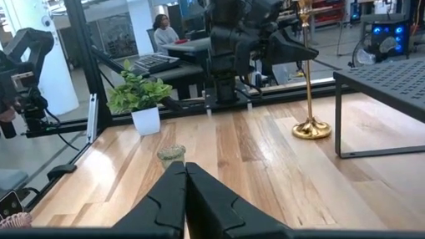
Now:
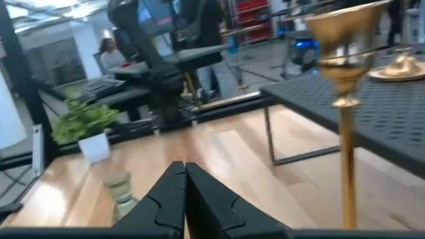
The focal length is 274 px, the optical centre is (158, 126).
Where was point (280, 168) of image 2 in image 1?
[345, 162]
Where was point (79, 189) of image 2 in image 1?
[129, 158]
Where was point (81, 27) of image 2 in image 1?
[137, 1]
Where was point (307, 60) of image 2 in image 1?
[384, 49]
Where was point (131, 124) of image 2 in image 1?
[183, 102]
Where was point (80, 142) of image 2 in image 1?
[133, 114]
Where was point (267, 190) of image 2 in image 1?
[328, 183]
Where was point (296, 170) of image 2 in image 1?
[366, 166]
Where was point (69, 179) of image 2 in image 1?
[119, 148]
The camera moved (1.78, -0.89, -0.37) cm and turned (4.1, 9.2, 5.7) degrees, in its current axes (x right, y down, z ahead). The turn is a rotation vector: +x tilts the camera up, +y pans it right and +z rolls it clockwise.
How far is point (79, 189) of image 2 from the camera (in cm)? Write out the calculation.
Match in image 1: (129, 158)
Lens distortion: small
Without the rotation = (129, 158) rotated by (-4.1, -9.2, -5.7) degrees = (87, 184)
Parallax in x = 87 - 79 = 8 px, too small to triangulate
Estimated depth: about 55.2 cm
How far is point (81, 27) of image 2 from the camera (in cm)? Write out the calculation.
Match in image 1: (137, 1)
Lens distortion: small
Without the rotation = (137, 1) rotated by (-4.1, -9.2, -5.7) degrees = (82, 26)
Parallax in x = 82 - 81 = 1 px, too small to triangulate
Estimated depth: about 360.9 cm
